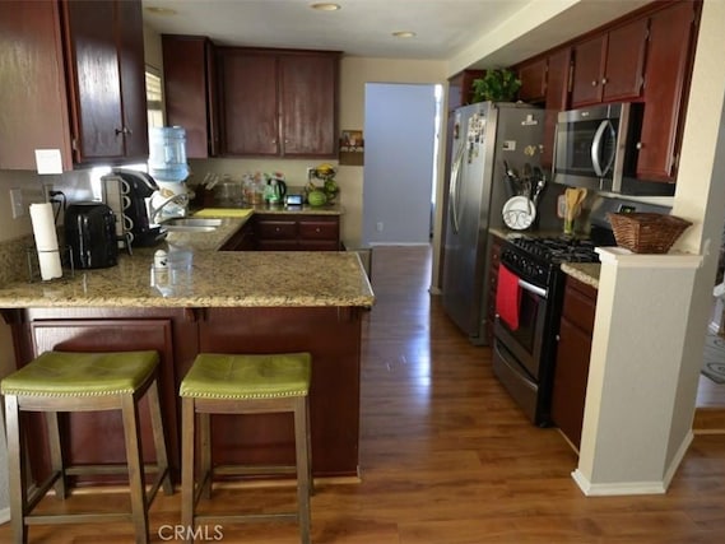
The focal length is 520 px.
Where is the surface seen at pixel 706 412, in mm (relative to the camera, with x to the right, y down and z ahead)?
(1867, 761, 2782)

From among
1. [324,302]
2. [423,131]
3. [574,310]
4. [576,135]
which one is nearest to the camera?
[324,302]

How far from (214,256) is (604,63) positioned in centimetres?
234

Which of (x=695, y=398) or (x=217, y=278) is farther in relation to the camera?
(x=695, y=398)

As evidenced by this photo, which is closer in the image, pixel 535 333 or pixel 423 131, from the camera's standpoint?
pixel 535 333

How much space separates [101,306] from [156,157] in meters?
2.72

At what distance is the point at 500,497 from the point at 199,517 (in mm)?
1237

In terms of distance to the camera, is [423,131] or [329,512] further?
[423,131]

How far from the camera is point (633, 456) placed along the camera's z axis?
2281mm

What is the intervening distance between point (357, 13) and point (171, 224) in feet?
6.41

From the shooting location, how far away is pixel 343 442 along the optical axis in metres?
2.30

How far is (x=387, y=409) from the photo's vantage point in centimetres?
297

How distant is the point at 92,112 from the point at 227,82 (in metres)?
2.89

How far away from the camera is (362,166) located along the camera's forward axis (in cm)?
530

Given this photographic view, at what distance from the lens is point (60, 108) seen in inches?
75.0

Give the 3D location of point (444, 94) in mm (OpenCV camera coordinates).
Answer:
(791, -1713, 5030)

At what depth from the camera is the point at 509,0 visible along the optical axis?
114 inches

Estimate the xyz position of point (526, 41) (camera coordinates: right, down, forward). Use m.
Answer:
(1.03, -1.44, 3.24)

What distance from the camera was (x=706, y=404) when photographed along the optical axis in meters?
2.84

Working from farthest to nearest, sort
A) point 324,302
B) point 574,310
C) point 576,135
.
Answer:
1. point 576,135
2. point 574,310
3. point 324,302

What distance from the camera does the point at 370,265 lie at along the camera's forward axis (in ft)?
16.7

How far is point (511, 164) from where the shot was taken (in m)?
3.70

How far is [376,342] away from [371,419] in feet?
3.88
